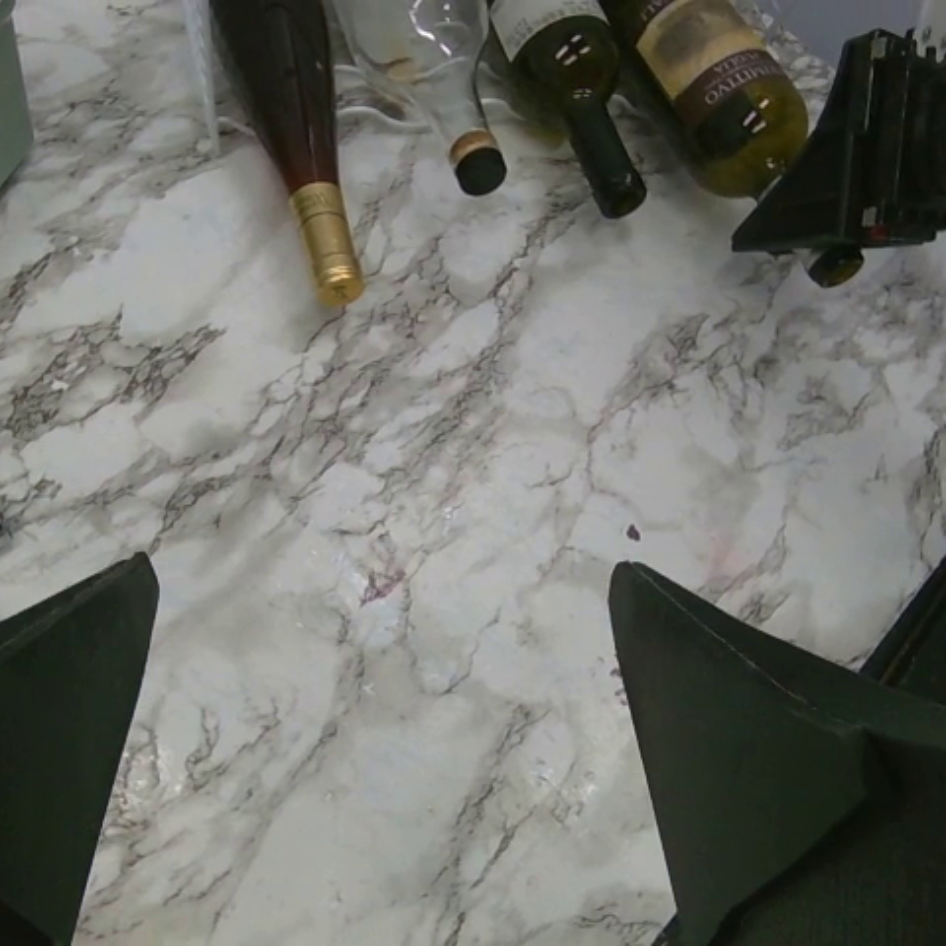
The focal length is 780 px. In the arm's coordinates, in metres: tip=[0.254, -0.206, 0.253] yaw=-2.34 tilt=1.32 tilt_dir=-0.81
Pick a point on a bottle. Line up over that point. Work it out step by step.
Bottle: pixel (276, 40)
Going straight down, the gripper lands at: (315, 738)
Offset right in the image ≈ -0.047 m
Offset up in the image ≈ 0.369 m
Image right, in the arm's axes = (cos(yaw), sin(yaw)) = (cos(-2.34), sin(-2.34)) = (-0.696, -0.718)
Image up, in the arm's axes = (-sin(yaw), cos(yaw)) = (0.718, -0.696)
Move = offset right × image right + offset up × image up = -0.047 × (-0.696, -0.718) + 0.369 × (0.718, -0.696) = (0.298, -0.223) m
New position = tip + move = (0.254, -0.206) + (0.298, -0.223) = (0.552, -0.429) m
Distance to move = √(0.298² + (-0.223)²) = 0.372 m
Lined up to begin with (within 0.02 m)? 0.372 ≥ 0.02, so no
